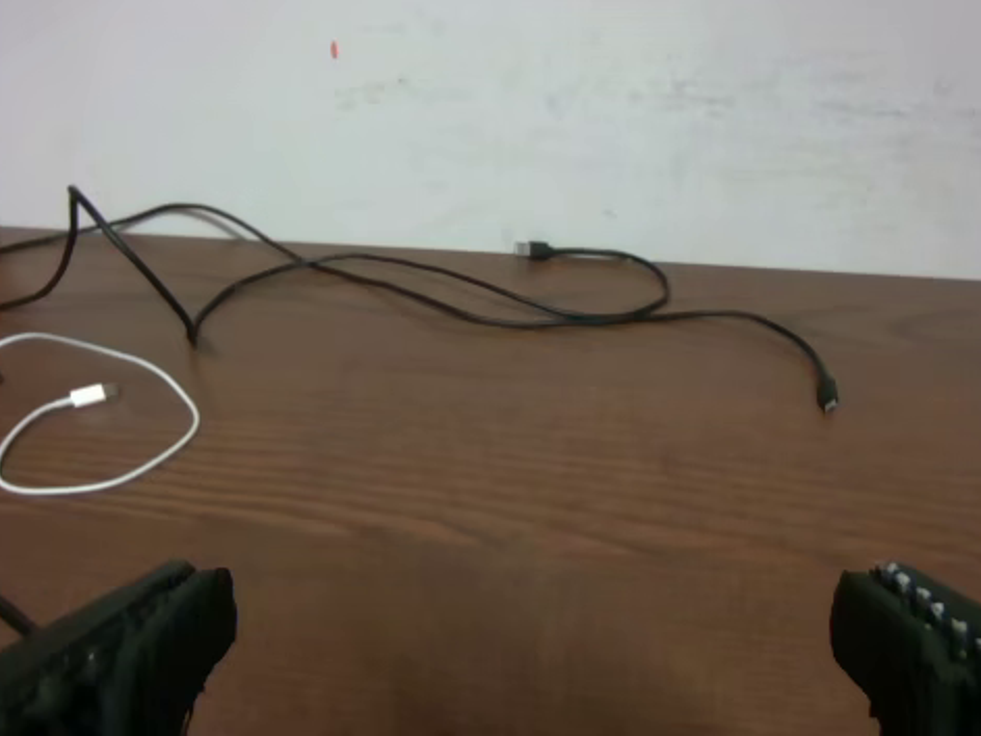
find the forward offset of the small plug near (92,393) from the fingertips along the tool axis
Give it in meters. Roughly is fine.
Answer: Roughly 0.28 meters ahead of the tips.
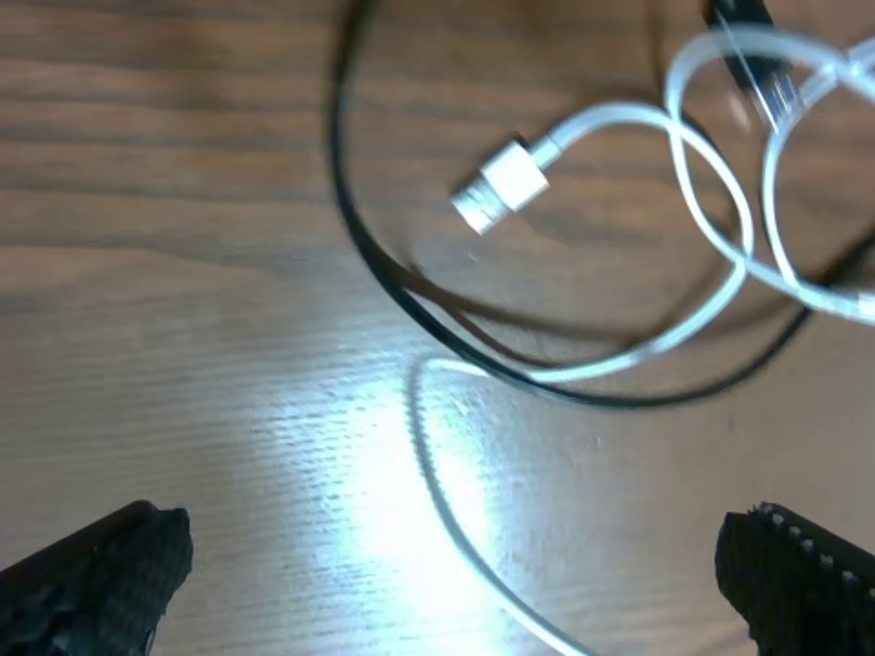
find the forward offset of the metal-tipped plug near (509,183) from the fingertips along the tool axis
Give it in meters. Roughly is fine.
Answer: Roughly 0.11 meters ahead of the tips.
